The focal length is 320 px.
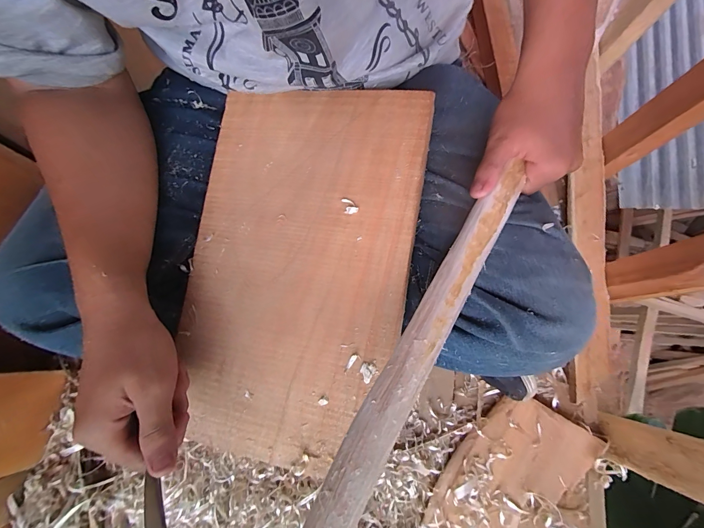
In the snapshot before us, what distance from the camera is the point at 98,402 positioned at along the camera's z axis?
20.5cm

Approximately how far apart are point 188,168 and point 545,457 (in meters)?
0.53

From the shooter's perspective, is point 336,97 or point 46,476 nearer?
point 336,97

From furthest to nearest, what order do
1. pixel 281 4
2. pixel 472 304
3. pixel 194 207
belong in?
pixel 194 207
pixel 472 304
pixel 281 4

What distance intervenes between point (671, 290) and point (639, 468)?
0.663 ft

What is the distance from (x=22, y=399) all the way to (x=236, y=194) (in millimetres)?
442

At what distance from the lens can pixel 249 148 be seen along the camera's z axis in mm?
309

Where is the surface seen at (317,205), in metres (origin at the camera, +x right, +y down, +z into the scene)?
(-0.031, -0.052, 0.283)

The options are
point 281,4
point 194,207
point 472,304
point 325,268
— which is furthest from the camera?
point 194,207

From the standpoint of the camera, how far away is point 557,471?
15.58 inches

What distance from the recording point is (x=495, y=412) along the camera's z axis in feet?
1.37

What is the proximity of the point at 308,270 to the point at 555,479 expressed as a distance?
0.40 m

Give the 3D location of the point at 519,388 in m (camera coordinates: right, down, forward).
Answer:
(0.184, 0.137, 0.357)

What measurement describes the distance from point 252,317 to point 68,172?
187mm

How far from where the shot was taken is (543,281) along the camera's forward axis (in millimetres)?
242

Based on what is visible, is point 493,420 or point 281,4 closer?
point 281,4

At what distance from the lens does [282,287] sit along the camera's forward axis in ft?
0.92

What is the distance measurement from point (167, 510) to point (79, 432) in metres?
0.26

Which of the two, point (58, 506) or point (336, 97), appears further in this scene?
point (58, 506)

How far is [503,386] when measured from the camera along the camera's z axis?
1.206ft

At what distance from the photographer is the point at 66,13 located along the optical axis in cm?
22.3

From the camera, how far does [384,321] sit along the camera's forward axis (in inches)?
10.11

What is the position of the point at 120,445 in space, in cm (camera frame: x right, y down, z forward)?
(-14.9, 11.7, 20.9)
